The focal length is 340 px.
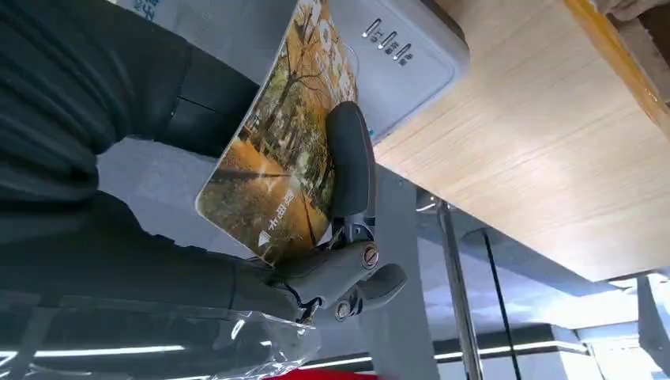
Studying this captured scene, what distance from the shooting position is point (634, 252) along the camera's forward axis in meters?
0.384

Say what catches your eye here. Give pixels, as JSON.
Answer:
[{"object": "white card sensor", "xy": [399, 59]}]

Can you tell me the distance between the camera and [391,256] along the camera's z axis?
1.291 meters

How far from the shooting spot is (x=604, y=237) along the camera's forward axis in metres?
0.347
